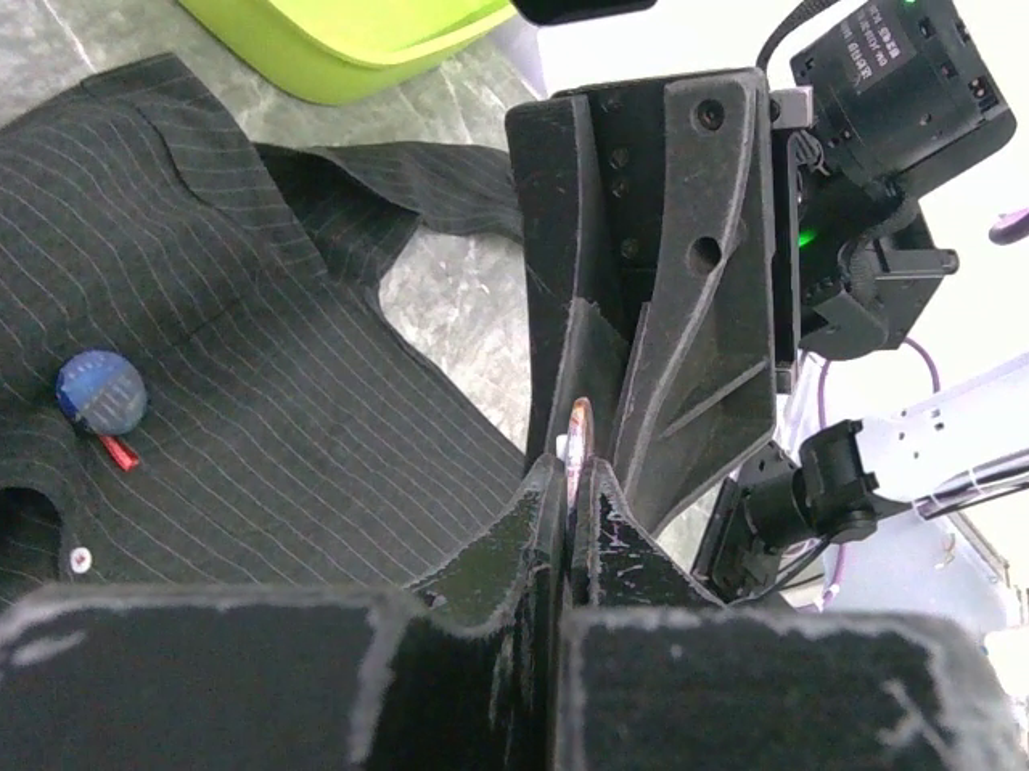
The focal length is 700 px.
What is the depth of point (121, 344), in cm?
35.4
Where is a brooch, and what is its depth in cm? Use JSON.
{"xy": [574, 437], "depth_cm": 14.8}
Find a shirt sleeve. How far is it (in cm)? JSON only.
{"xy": [391, 169], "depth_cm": 51.7}
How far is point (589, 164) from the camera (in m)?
0.18
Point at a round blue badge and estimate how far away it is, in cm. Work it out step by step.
Location: (100, 391)
Edge pixels: (73, 422), (131, 364)
Size in pixels = sqrt((131 - 73)^2 + (422 - 364)^2) = 82 px
True size: about 3.9 cm
Depth = focal length * true size / size in pixels = 700 * 3.9 / 82 = 33.3 cm
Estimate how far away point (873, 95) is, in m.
0.22
